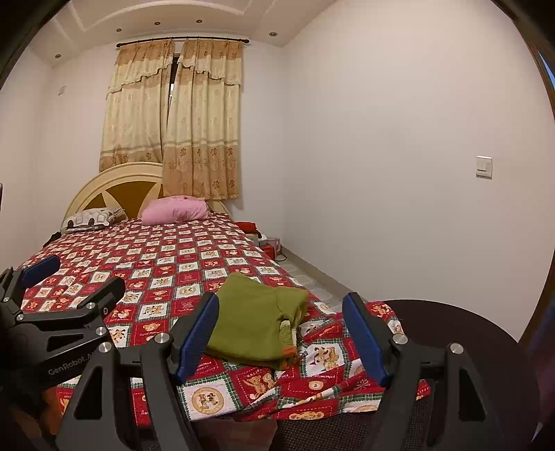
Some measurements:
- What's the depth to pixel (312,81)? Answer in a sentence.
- Measured from the camera, pixel (312,81) is 150 centimeters away.
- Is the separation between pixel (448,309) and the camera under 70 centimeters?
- Yes.
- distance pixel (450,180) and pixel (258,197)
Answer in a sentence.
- A straight line from pixel (450,180) to pixel (258,197) would be 187 centimeters long.
